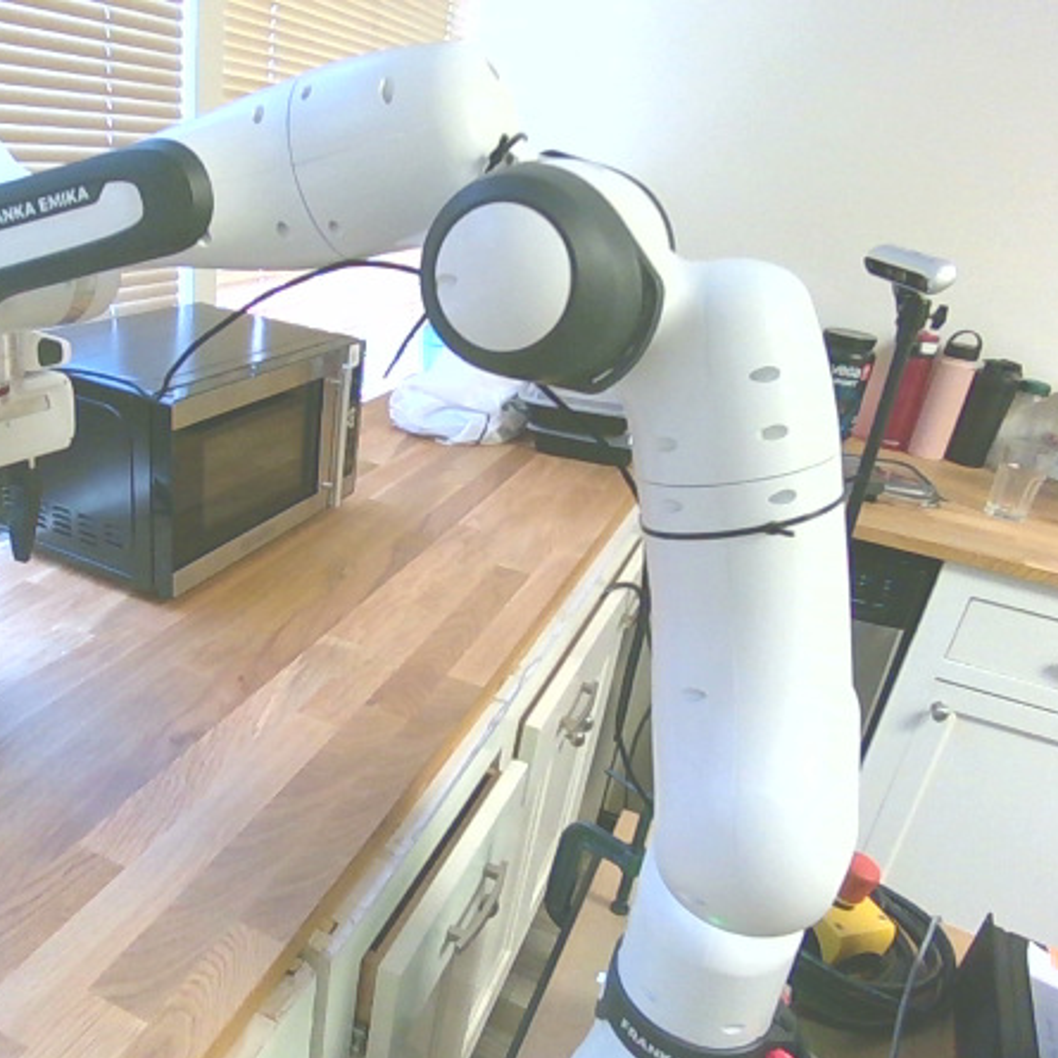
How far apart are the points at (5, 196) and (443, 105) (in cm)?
26.0
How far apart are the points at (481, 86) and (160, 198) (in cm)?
18.5
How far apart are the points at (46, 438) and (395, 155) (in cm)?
46.6
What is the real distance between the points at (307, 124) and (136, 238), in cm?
11.6
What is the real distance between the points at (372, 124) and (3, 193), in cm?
22.3
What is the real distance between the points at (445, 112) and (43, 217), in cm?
23.9
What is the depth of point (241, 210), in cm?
53.8
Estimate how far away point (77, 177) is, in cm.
53.5
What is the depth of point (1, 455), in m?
0.795
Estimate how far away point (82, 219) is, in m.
0.542
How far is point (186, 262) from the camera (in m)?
0.564
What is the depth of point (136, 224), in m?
0.534
